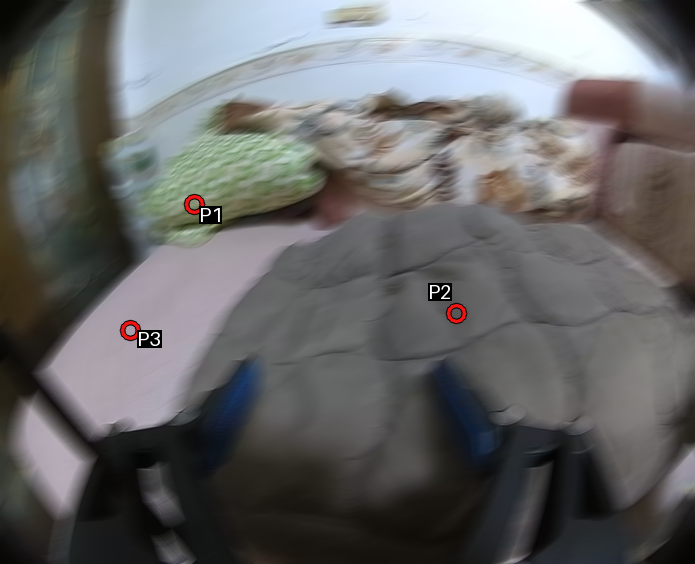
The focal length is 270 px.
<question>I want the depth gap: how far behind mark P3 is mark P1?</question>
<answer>24.2 cm.</answer>
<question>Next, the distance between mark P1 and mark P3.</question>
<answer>37.6 cm.</answer>
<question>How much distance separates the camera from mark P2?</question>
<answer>15.4 cm.</answer>
